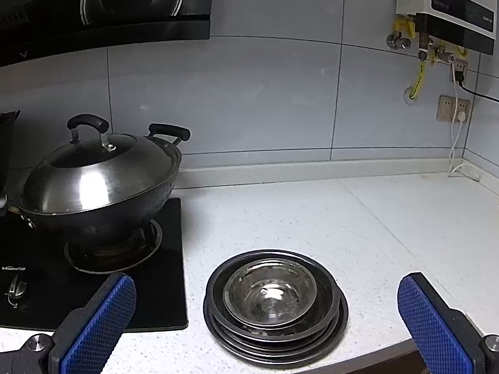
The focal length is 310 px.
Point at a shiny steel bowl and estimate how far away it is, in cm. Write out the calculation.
Location: (271, 292)
Edge pixels: (223, 298), (316, 288)
Apparent size = sqrt((316 - 223)^2 + (298 - 288)^2) = 94 px
Actual size ≈ 13.2 cm
Distance = focal length * actual size / apparent size = 310 * 13.2 / 94 = 43.5 cm
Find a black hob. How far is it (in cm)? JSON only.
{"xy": [26, 255], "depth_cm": 48.7}
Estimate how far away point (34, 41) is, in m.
0.506
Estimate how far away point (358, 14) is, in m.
0.719
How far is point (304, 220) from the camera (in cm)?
68.5
